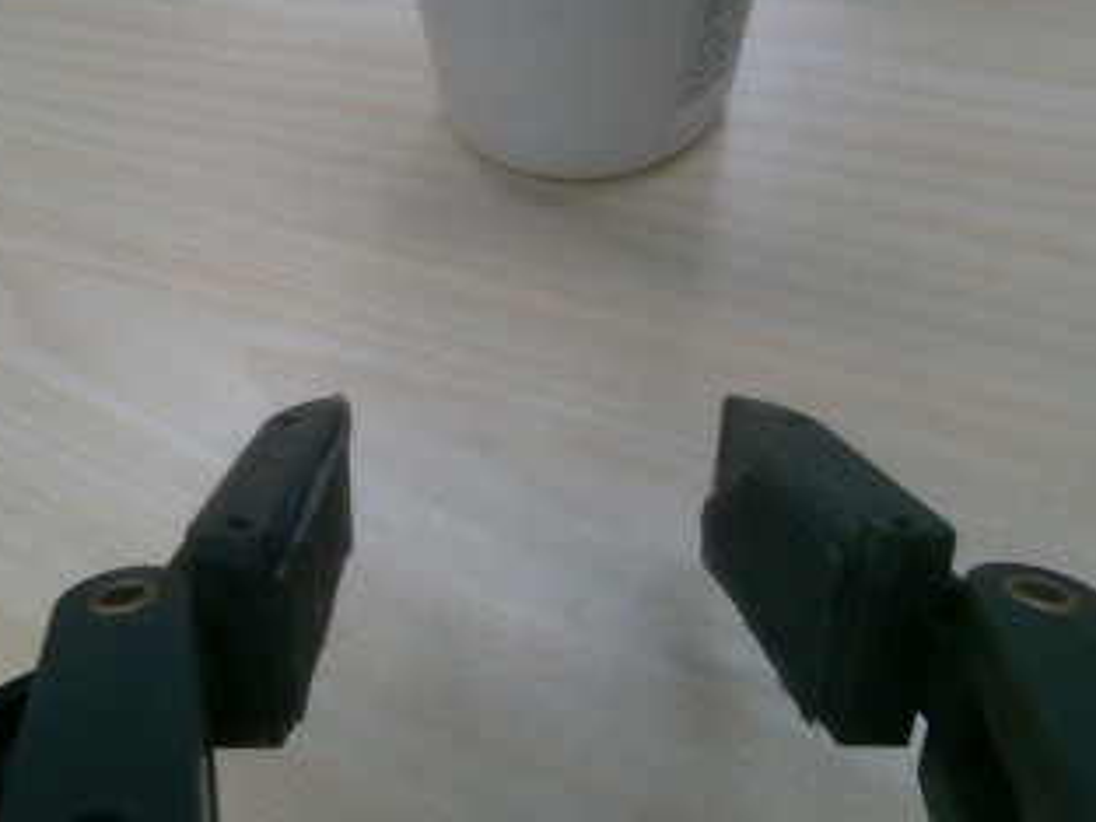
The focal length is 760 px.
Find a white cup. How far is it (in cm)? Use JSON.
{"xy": [583, 64], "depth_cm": 14.7}
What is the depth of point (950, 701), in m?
0.064
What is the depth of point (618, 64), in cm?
14.7
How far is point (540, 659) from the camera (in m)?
0.131
